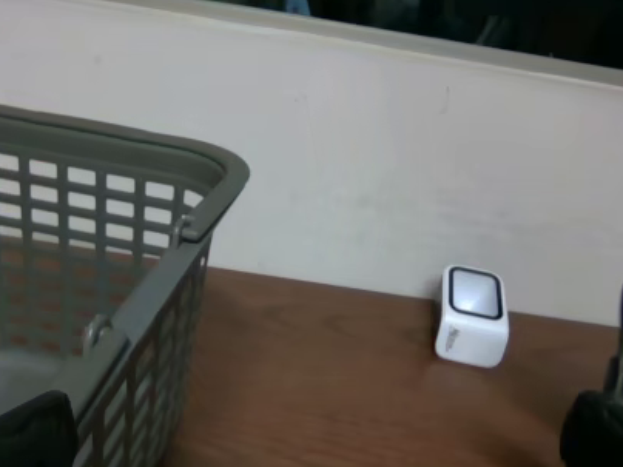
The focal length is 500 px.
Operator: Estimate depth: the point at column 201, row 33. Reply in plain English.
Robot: From the lens, the point at column 201, row 33 is about 643 millimetres away.
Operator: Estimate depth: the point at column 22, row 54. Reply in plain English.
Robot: From the lens, the point at column 22, row 54 is about 671 millimetres away.
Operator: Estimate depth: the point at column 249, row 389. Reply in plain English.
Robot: From the lens, the point at column 249, row 389 is about 556 millimetres away.
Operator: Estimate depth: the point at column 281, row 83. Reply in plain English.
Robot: From the lens, the point at column 281, row 83 is about 660 millimetres away.
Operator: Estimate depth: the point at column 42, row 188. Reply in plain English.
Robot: From the lens, the point at column 42, row 188 is about 461 millimetres away.
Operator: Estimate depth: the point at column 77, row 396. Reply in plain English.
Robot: From the lens, the point at column 77, row 396 is about 172 millimetres away.
